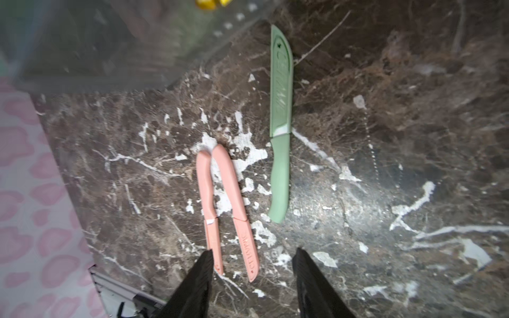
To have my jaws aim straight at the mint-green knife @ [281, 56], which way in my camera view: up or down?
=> up
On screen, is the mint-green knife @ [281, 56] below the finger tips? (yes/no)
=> no
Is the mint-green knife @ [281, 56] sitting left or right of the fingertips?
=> right
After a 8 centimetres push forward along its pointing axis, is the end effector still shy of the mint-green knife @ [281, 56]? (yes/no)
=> yes
